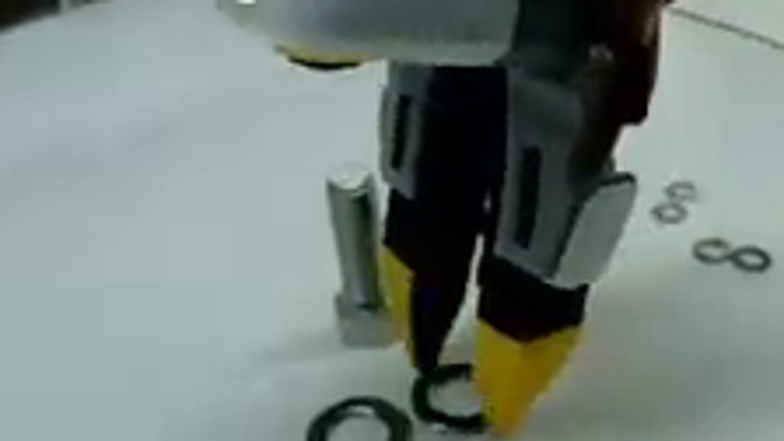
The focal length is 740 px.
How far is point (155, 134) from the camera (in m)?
0.49
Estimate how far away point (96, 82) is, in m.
0.62
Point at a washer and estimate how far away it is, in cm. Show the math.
Pixel: (379, 407)
Endpoints: (306, 435), (411, 435)
Size in pixels = 411 - 306 = 105 px
Actual size ≈ 3.7 cm
Distance = focal length · actual size / size in pixels = 740 · 3.7 / 105 = 26.1 cm
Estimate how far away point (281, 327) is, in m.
0.30
